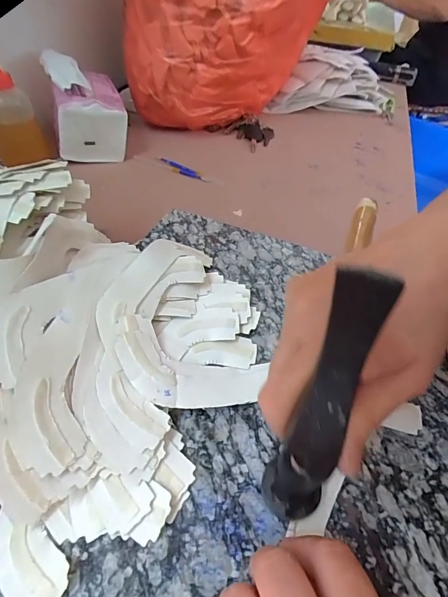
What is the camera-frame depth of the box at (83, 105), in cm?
54.8
